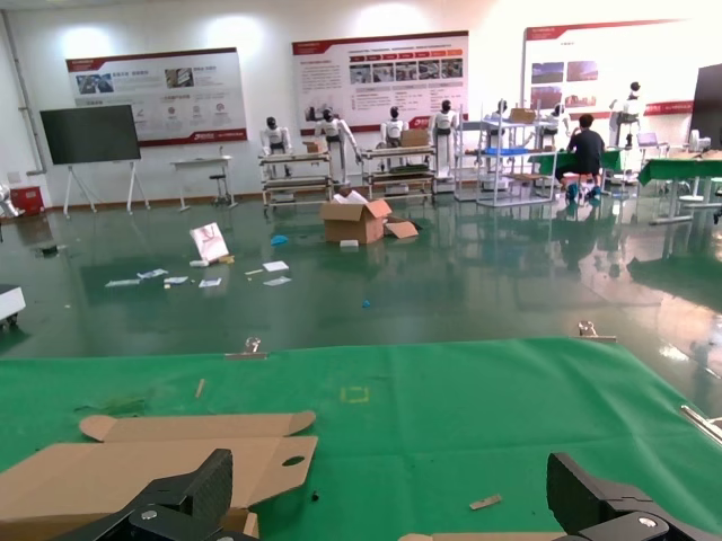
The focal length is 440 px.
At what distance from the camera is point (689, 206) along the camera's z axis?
564.0cm

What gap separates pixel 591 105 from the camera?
6.192 m

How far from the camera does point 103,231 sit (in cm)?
554.2

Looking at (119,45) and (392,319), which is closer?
(392,319)

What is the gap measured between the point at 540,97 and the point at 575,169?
1.322 metres

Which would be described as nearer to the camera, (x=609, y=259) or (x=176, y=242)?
(x=609, y=259)

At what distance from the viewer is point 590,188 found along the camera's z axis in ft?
20.480

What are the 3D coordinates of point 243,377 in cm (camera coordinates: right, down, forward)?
(-18.9, 16.3, 69.3)

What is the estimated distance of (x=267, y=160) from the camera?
622.6cm

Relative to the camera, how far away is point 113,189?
21.313 ft

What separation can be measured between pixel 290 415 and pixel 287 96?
6491 mm

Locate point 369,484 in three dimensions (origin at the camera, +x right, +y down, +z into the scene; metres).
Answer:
(0.006, 0.223, 0.466)

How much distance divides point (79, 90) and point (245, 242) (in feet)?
11.976

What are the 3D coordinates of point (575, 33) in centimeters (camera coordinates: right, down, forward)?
(288.3, -326.4, 593.4)

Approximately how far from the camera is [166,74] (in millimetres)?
6099

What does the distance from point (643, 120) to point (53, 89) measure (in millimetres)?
8220

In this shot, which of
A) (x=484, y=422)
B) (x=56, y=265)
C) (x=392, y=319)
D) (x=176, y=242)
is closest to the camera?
(x=484, y=422)

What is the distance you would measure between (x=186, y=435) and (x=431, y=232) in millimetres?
4471

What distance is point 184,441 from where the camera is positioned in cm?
53.3

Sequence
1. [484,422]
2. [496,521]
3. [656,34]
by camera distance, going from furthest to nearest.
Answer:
1. [656,34]
2. [484,422]
3. [496,521]

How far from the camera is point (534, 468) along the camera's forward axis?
474 mm

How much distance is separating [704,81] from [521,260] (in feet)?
14.556

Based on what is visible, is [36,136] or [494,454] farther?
[36,136]
